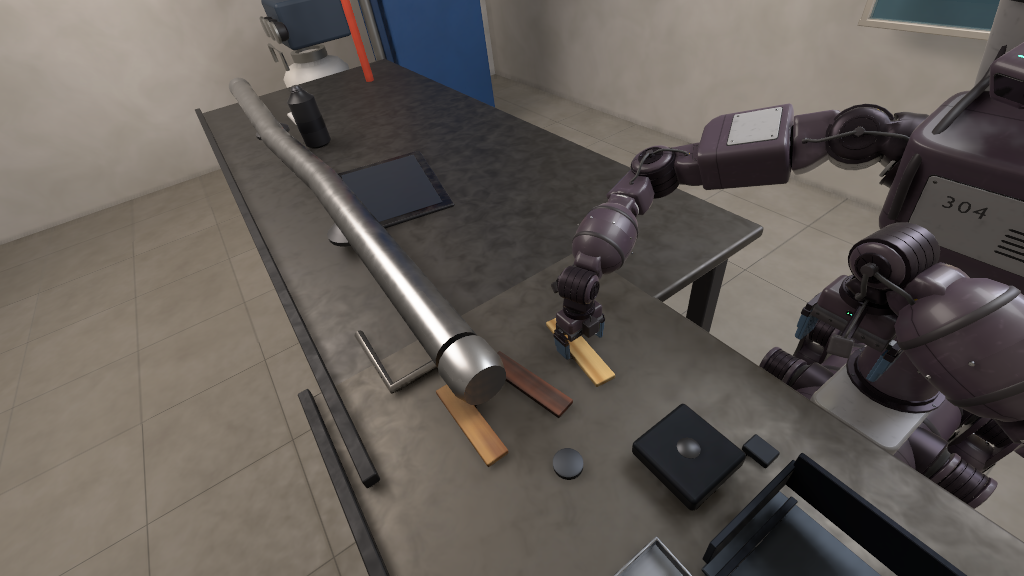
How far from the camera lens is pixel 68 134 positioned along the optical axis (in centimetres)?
340.1

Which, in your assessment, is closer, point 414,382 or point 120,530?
point 414,382

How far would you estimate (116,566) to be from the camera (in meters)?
1.594

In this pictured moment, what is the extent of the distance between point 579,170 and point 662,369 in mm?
937

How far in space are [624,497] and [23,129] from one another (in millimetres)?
4690

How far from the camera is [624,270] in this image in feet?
4.118

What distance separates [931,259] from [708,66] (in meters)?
2.951

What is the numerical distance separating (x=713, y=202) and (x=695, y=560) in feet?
8.087

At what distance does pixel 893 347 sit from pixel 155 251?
3.933 metres

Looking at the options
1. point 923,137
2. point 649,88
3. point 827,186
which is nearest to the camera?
point 923,137

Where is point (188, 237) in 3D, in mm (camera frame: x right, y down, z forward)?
(-2308, -360, 3236)

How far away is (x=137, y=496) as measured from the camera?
70.22 inches

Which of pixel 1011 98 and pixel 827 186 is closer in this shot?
pixel 1011 98

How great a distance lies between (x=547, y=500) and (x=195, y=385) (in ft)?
6.858

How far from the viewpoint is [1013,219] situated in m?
0.674

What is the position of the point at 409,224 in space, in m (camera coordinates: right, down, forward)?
(-0.353, -0.219, 1.561)

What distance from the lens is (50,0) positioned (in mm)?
3026

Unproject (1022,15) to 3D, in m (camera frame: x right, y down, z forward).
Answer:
(0.746, -0.398, 0.663)

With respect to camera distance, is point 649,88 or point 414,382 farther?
point 649,88

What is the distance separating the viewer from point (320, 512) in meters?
1.649

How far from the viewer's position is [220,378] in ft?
7.200

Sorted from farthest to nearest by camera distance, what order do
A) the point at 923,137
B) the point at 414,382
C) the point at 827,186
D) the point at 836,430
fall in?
1. the point at 827,186
2. the point at 414,382
3. the point at 836,430
4. the point at 923,137

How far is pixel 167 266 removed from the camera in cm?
298.7
